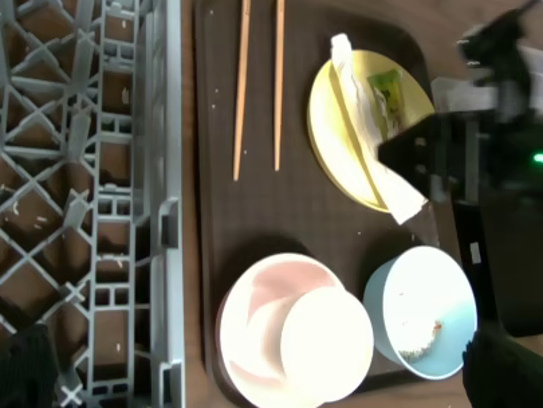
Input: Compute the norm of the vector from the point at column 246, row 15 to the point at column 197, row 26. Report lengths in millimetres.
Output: Approx. 54 mm
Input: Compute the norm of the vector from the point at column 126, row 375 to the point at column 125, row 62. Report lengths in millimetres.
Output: Approx. 247 mm
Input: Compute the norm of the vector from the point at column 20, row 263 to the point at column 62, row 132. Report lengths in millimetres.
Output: Approx. 101 mm
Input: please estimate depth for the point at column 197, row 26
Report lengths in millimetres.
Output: Approx. 408 mm
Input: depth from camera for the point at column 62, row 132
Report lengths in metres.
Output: Approx. 0.324 m
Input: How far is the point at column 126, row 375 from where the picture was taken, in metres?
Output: Approx. 0.315 m
